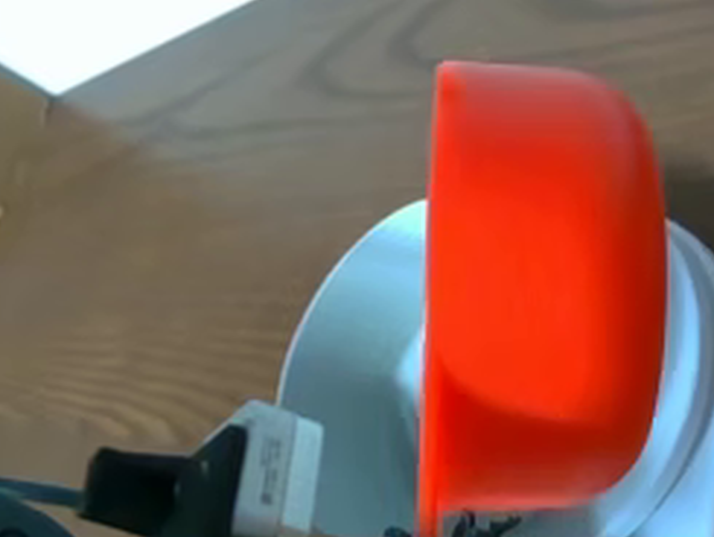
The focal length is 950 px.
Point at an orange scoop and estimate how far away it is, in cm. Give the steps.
Location: (546, 211)
Endpoints: (536, 510), (553, 70)
Span in pixels = √((553 - 536)² + (510 - 70)²) = 440 px
Actual span ≈ 4.7 cm
Depth = focal length × actual span / span in pixels = 950 × 4.7 / 440 = 10.1 cm
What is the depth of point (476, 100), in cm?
9.9
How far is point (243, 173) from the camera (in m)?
0.63
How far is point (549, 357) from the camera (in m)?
0.09
